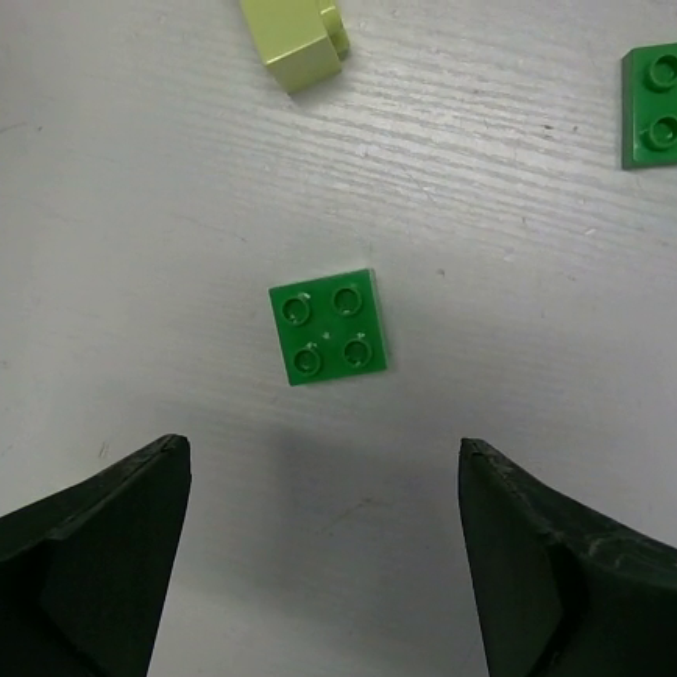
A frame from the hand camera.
Question: In this image, is the yellow-green lego less than 200 mm from the tips of the fingers? Return JSON.
Answer: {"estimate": true}

